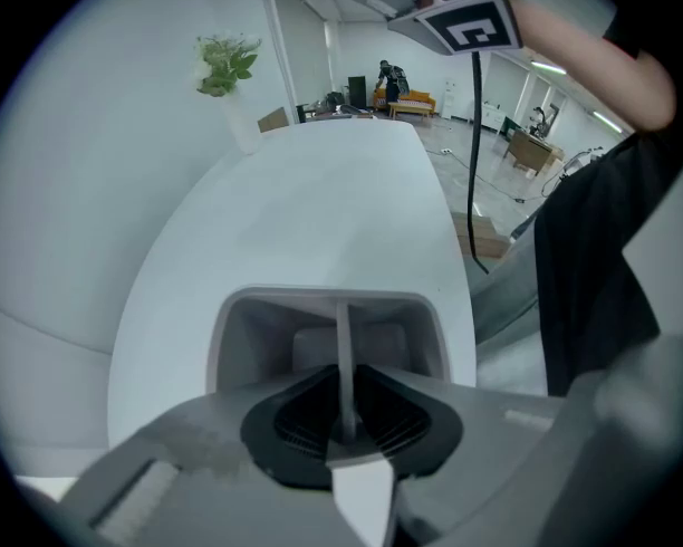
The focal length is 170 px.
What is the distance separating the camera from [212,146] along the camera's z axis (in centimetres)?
44.2

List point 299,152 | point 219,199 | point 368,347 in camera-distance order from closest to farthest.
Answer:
point 368,347, point 219,199, point 299,152

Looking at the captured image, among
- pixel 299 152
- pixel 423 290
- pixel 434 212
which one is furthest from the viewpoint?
pixel 299 152

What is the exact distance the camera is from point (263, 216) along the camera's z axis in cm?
23.9

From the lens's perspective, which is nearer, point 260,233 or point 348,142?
point 260,233

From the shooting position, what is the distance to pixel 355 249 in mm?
196

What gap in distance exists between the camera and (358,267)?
0.605 feet

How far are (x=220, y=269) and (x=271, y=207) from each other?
0.121 meters

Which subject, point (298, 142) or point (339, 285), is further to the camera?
point (298, 142)

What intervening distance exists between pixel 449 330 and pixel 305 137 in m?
0.518

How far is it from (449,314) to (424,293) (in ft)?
0.110

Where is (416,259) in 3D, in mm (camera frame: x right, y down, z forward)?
(86, -16, 183)

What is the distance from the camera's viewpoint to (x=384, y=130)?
1.249 feet

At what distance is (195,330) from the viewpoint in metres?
0.163

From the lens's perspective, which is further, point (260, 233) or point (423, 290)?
point (260, 233)

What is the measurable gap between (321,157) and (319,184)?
0.101 metres

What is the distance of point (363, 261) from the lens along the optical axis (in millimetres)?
187

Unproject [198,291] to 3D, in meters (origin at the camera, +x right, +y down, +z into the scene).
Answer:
(-0.193, 0.023, 0.188)

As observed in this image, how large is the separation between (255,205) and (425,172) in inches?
12.02

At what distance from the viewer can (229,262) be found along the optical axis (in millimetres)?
205

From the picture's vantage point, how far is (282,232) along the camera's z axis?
21.8 cm

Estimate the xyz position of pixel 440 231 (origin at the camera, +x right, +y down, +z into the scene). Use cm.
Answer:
(12.8, -5.6, 19.9)

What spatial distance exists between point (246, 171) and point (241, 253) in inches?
9.73
